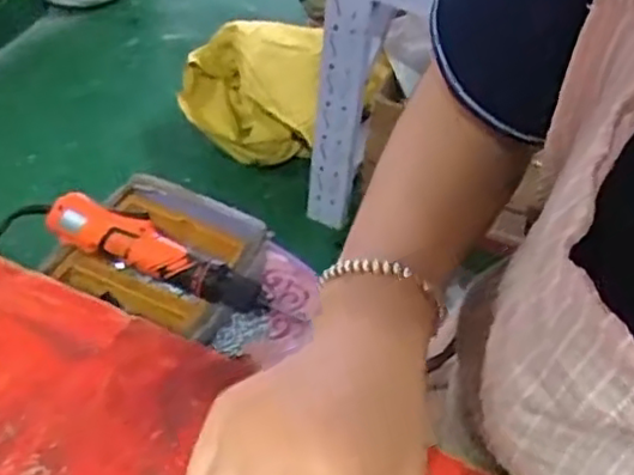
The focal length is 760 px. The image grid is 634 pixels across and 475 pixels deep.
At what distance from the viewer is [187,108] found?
1686mm

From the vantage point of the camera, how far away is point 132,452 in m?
0.34

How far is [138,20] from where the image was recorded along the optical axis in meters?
2.16

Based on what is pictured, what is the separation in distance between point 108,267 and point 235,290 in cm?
13.6

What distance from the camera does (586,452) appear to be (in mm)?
249

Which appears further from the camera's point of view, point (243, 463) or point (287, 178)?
point (287, 178)

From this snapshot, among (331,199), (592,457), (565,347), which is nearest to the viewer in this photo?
(565,347)

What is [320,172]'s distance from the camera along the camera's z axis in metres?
1.51

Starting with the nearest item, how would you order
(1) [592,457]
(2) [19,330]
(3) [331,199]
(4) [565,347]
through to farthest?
(4) [565,347] → (1) [592,457] → (2) [19,330] → (3) [331,199]

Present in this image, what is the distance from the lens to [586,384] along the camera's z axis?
0.20 metres

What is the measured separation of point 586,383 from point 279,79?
151.3 cm

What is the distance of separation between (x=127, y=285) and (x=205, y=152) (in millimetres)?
1038

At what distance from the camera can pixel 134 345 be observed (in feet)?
1.26

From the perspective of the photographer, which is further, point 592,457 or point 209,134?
point 209,134

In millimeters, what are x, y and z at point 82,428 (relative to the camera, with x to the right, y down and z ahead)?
(-107, 87, 350)

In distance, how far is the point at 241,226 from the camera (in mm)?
802

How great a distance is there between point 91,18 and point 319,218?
3.392ft

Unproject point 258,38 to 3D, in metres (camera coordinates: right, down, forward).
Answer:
(-0.127, -0.432, 1.671)

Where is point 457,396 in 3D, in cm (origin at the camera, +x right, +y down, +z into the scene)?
(7.0, 7.9, 37.8)

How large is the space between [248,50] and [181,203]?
0.90m

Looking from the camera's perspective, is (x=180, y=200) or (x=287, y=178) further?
(x=287, y=178)

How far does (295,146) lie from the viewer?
1.72 m

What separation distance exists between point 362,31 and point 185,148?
2.160 feet
